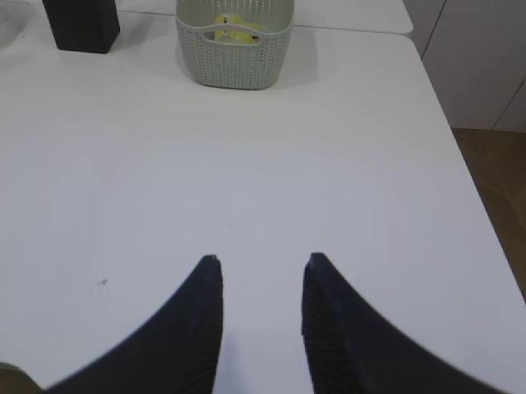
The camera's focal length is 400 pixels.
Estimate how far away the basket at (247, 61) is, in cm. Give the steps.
True span ≈ 13.8 cm
Edges: (180, 44), (288, 44)
Span in the image = 288 - 180 = 108 px
Distance from the camera = focal length · true span / span in the image = 400 · 13.8 / 108 = 51.1 cm
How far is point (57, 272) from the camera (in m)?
0.363
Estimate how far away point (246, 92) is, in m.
0.559
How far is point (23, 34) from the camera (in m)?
0.613
